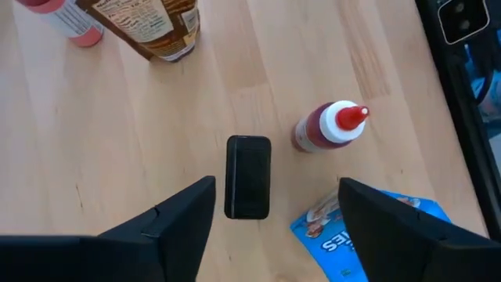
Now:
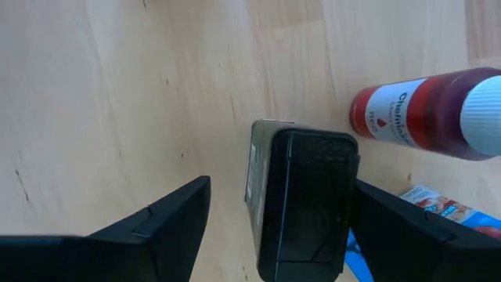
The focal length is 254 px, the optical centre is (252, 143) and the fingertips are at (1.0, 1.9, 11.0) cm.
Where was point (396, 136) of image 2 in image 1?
[307, 143]
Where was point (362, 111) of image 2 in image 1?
[294, 135]
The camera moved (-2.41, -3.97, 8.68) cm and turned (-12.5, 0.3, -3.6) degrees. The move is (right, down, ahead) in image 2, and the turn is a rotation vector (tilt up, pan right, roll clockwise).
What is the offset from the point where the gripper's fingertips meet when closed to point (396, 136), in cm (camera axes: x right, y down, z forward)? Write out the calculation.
Same point in image 1: (307, 143)
Lens distortion: small
With the camera's turn undone = (307, 143) rotated by (12.5, -0.3, 3.6) degrees = (308, 90)
Shift in x = 308 - 396 = -88 px
Pixels from centre = 308 - 252 = 56 px
Depth = (focal length * move right - pixels from centre * move ahead) / shift = (254 * (-2.41) - 56 * 8.68) / (-88) = (-612.14 - 486.08) / (-88) = -1098.22 / (-88) = 12.5 cm
Right of the camera = (x - centre x) * depth / focal length = (396 - 252) * 12.5 / 254 = 7.1 cm
Down from the camera = (y - centre y) * depth / focal length = (136 - 143) * 12.5 / 254 = -0.3 cm
Offset = (right, down, depth) - fingertips = (7.1, -0.3, 12.5) - (1.0, 1.9, 11.0) = (6.1, -2.2, 1.5) cm
Is that point where the fingertips would close? no
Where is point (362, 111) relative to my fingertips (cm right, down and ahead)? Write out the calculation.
Same point in image 1: (294, 135)
Lens distortion: small
With the camera's turn undone = (294, 135) rotated by (12.5, -0.3, 3.6) degrees = (296, 81)
Shift in x = 296 - 362 = -66 px
Pixels from centre = 296 - 252 = 44 px
Depth = (focal length * move right - pixels from centre * move ahead) / shift = (254 * (-2.41) - 44 * 8.68) / (-66) = (-612.14 - 381.92) / (-66) = -994.06 / (-66) = 15.1 cm
Right of the camera = (x - centre x) * depth / focal length = (362 - 252) * 15.1 / 254 = 6.5 cm
Down from the camera = (y - centre y) * depth / focal length = (111 - 143) * 15.1 / 254 = -1.9 cm
Offset = (right, down, depth) - fingertips = (6.5, -1.9, 15.1) - (1.0, 1.9, 11.0) = (5.5, -3.8, 4.1) cm
Is that point where the fingertips would close? no
